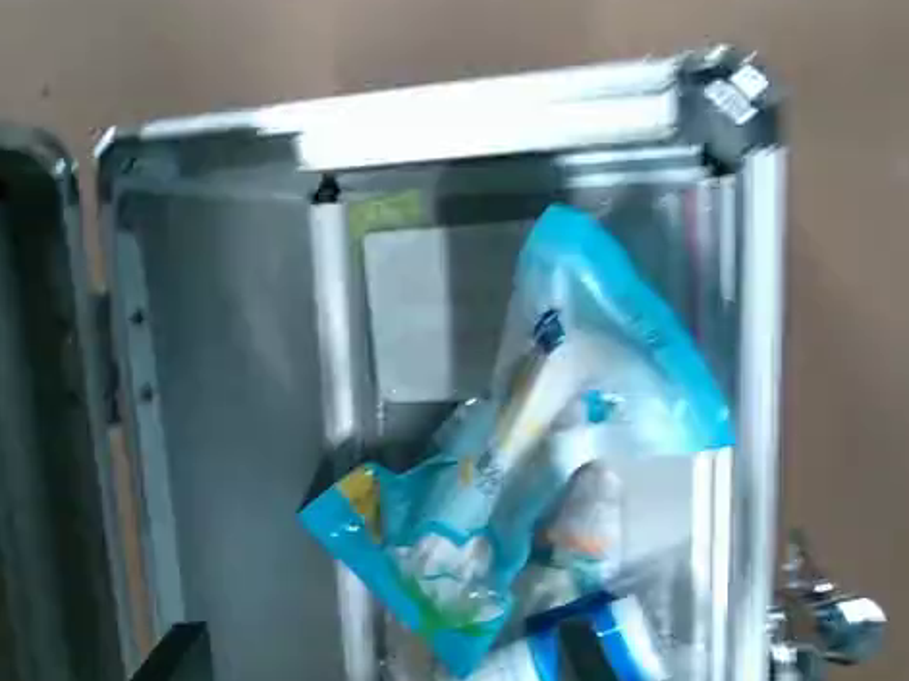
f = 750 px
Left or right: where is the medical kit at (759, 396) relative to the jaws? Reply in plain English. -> Easy: right.
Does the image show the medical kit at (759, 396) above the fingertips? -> Yes.
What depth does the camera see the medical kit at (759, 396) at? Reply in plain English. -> Roughly 14.4 cm from the viewpoint.
